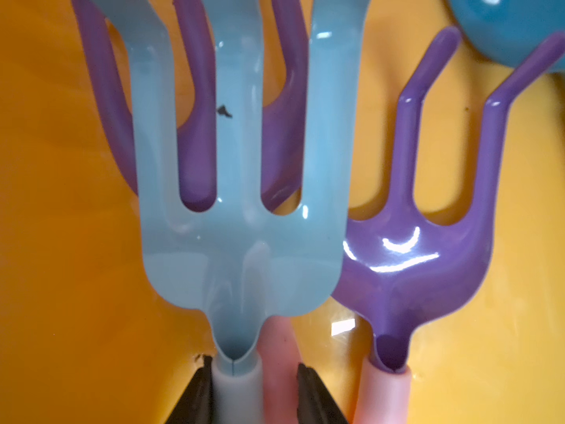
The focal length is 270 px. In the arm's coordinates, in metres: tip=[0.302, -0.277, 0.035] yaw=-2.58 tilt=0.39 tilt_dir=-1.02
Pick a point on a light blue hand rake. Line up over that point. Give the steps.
Light blue hand rake: pixel (245, 244)
Where the gripper would land: (252, 383)
Error right in the picture ≈ -0.002 m
Error up in the picture ≈ 0.048 m
Picture right, in the arm's axes = (cos(yaw), sin(yaw)) = (cos(-2.58), sin(-2.58)) = (-0.846, -0.533)
Picture up, in the arm's axes = (-sin(yaw), cos(yaw)) = (0.533, -0.846)
Move = error right * picture right + error up * picture up = -0.002 * (-0.846, -0.533) + 0.048 * (0.533, -0.846) = (0.027, -0.040) m
Target = tip + move = (0.302, -0.277) + (0.027, -0.040) = (0.329, -0.317) m
Length of the move = sqrt(0.027^2 + (-0.040)^2) = 0.048 m
Lined up to begin with (within 0.02 m)? 0.048 >= 0.02, so no
